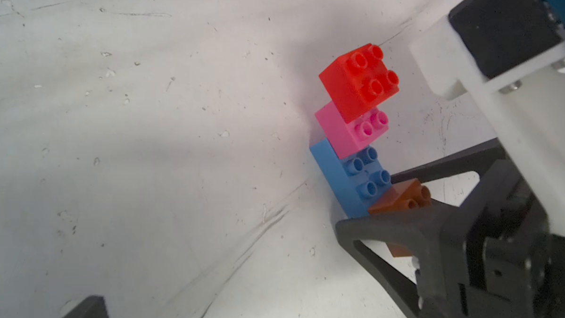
Question: Can you tell me whether the lego at pixel x=358, y=80 is more than 93 mm from the gripper's fingertips in a straight line? True or false?
Answer: True

Question: Would moving right or moving left take the gripper away from the blue brick at pixel x=358, y=179?
Answer: left

Question: On screen, must the lego at pixel x=358, y=80 move down or up to reach the blue brick at pixel x=358, y=179?
Answer: down

